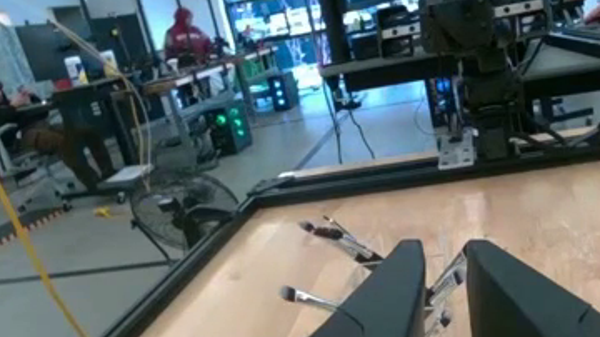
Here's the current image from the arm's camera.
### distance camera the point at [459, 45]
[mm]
522

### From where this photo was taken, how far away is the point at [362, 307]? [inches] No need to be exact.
3

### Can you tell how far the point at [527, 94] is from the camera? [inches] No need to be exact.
41

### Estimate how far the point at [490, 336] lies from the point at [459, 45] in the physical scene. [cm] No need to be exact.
48

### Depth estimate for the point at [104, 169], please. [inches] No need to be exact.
178

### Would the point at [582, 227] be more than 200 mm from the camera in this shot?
yes

